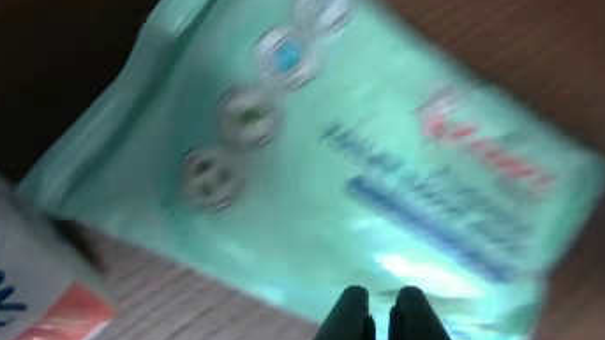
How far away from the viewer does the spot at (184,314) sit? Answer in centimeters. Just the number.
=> 14.5
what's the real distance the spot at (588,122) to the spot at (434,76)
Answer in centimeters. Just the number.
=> 9.2
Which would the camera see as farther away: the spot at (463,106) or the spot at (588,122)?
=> spot at (588,122)
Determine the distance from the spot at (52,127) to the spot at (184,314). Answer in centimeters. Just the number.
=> 5.3
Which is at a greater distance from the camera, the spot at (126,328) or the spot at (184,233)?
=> spot at (126,328)
